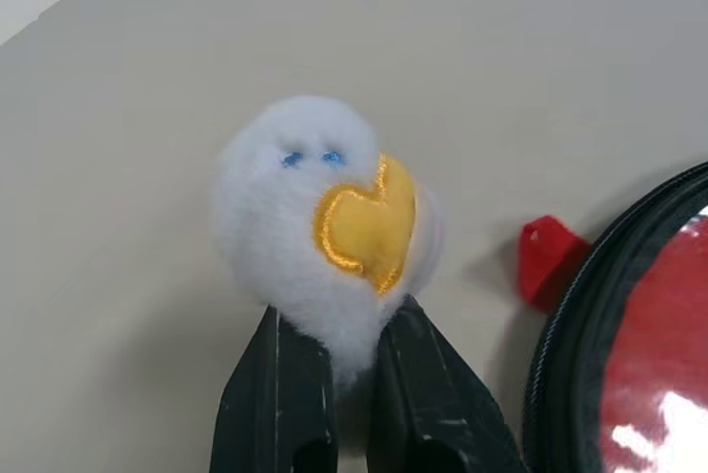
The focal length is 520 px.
I'd like the distance from the camera to the small white fluffy charm.
[1] 0.076 m
[2] 0.131 m
[3] 0.385 m
[4] 0.224 m
[1]
How wide is the small white fluffy charm, so I know how far to open the claw?
[1] 0.038 m
[2] 0.071 m
[3] 0.132 m
[1]
